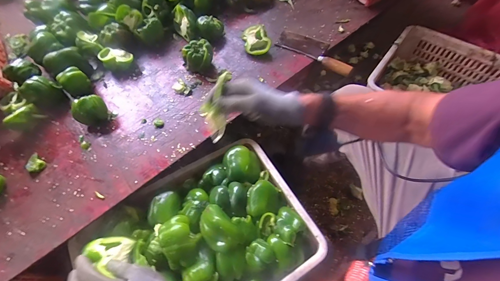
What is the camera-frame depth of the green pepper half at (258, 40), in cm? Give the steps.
Edge pixels: (251, 26), (261, 55)
True size across the line of sight ~ 9.2 cm
Apparent size = sqrt((261 - 251)**2 + (55 - 26)**2) = 31 px
Focal length ~ 260 px
Depth = focal length * true size / apparent size = 260 * 9.2 / 31 = 77.2 cm
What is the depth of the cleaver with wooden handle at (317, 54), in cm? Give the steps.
Edge pixels: (280, 34), (353, 68)
True size across the line of sight ~ 23.9 cm
Apparent size = sqrt((353 - 280)**2 + (68 - 34)**2) = 81 px
Depth = focal length * true size / apparent size = 260 * 23.9 / 81 = 76.7 cm
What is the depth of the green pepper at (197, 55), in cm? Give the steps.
Edge pixels: (200, 38), (200, 73)
True size across the line of sight ~ 10.0 cm
Apparent size = 73 - 38 = 35 px
Depth = focal length * true size / apparent size = 260 * 10.0 / 35 = 74.3 cm
